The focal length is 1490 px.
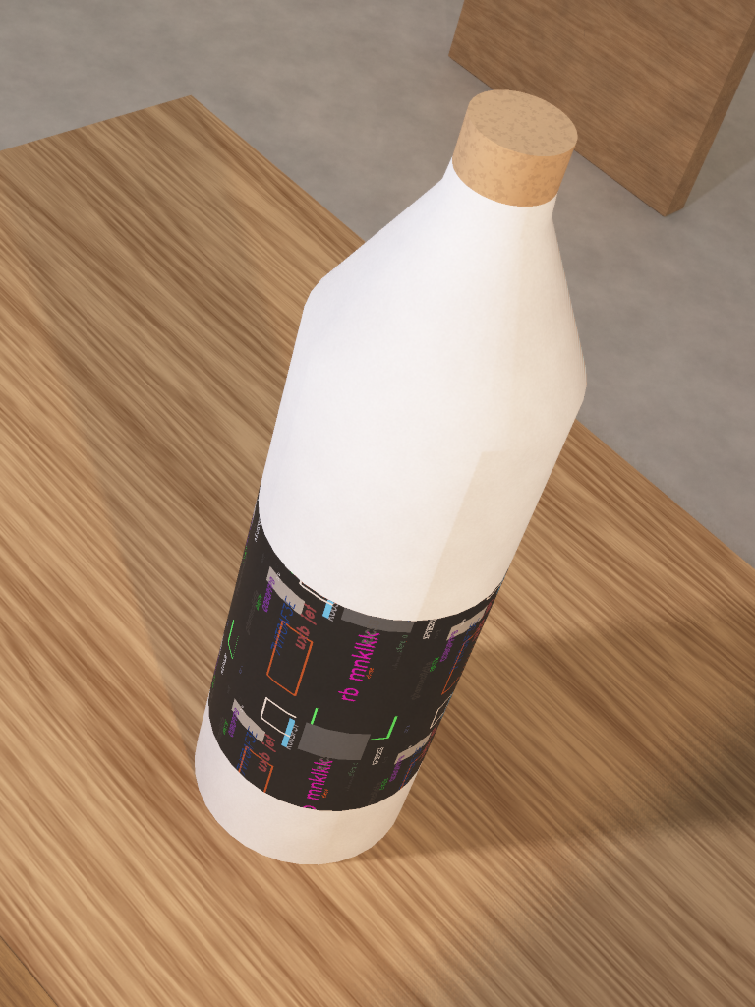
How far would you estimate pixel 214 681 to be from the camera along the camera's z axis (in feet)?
1.84

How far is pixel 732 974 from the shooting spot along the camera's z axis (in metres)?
0.59

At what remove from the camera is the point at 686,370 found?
6.069 feet

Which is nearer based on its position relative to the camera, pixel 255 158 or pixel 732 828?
pixel 732 828

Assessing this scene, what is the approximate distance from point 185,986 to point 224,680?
11.1 centimetres

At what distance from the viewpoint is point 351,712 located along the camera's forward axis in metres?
0.51

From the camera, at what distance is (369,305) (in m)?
0.42

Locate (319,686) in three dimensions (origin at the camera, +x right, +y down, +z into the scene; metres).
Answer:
(-0.019, 0.062, 0.500)

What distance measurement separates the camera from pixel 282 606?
487mm

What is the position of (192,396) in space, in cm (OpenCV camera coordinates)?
(-9.3, -5.3, 74.5)

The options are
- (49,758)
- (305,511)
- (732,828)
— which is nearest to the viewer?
(305,511)

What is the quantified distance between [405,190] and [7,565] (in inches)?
55.74

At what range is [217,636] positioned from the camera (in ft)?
2.12

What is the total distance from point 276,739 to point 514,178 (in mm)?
232

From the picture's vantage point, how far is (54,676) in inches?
24.19

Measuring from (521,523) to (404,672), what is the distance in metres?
0.07

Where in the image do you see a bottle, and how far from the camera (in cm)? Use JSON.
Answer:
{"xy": [395, 494], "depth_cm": 43.2}

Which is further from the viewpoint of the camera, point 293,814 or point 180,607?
point 180,607
